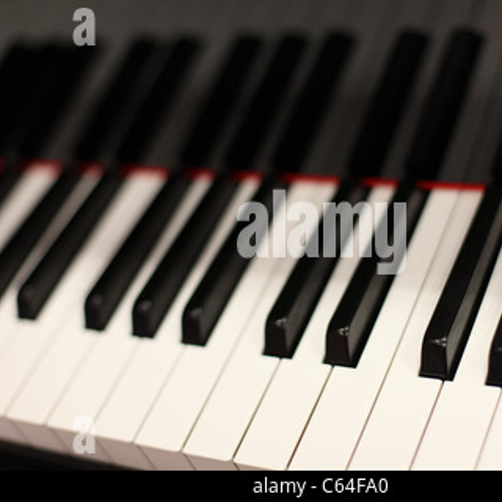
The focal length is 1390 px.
Of the white key located at (156, 356) and the spot at pixel (13, 85), which one is farther from the camera?
[A] the spot at pixel (13, 85)
[B] the white key located at (156, 356)
[A] the spot at pixel (13, 85)
I want to know how far the spot at pixel (286, 259) is from the camera.
[A] 27.8 centimetres
[B] 60.2 centimetres
[B] 60.2 centimetres
Of the spot at pixel (96, 168) and the spot at pixel (461, 212), which one is farther from the camera?
[A] the spot at pixel (461, 212)
[B] the spot at pixel (96, 168)
[B] the spot at pixel (96, 168)
Estimate the true distance between the white key located at (156, 356) and the spot at pixel (461, 212).
[A] 4.9 centimetres
[B] 2.9 centimetres
[C] 14.3 centimetres
[D] 8.3 centimetres
[C] 14.3 centimetres
